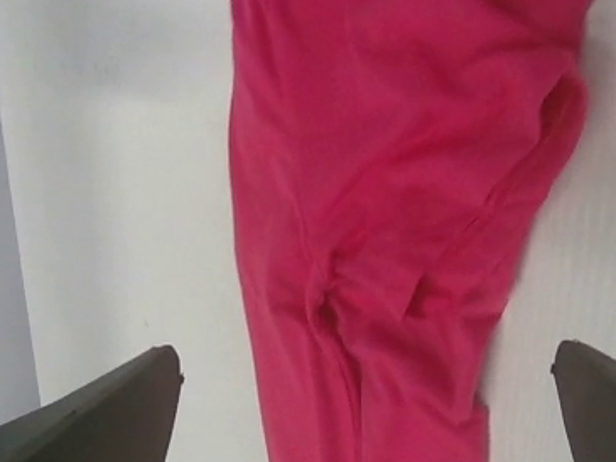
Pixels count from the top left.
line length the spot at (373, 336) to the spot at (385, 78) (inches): 4.9
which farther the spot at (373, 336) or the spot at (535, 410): spot at (373, 336)
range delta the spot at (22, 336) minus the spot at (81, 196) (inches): 10.9
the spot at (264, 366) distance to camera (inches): 16.1
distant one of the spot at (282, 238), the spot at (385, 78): spot at (282, 238)
